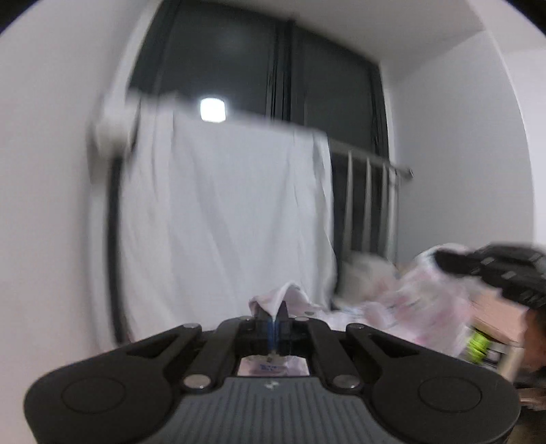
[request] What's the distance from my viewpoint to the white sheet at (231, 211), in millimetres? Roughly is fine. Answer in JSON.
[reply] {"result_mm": 837}
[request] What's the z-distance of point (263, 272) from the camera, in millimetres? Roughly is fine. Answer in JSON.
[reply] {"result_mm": 889}
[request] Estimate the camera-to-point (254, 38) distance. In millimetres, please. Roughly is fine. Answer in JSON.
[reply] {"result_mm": 1035}
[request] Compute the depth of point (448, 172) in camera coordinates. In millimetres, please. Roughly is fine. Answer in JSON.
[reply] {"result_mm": 1056}
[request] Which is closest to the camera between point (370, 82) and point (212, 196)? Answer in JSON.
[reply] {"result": "point (212, 196)"}
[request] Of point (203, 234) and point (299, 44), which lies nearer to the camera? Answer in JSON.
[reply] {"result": "point (203, 234)"}
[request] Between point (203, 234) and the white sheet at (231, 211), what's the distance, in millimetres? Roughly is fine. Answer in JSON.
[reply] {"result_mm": 120}
